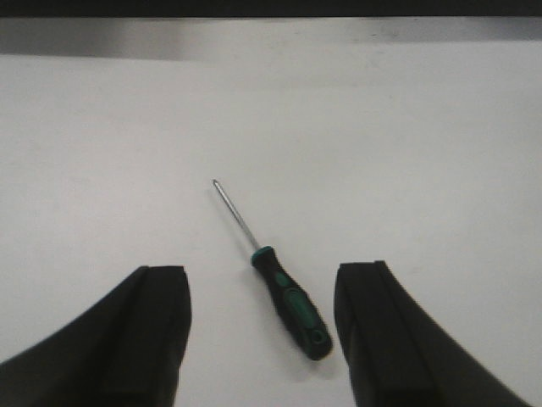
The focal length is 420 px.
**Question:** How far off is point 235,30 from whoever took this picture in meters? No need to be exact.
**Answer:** 0.62 m

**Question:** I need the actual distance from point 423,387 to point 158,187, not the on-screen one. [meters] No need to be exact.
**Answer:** 0.41 m

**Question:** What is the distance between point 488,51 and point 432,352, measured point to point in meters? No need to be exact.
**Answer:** 0.68 m

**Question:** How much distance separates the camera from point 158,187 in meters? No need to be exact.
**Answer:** 0.46 m

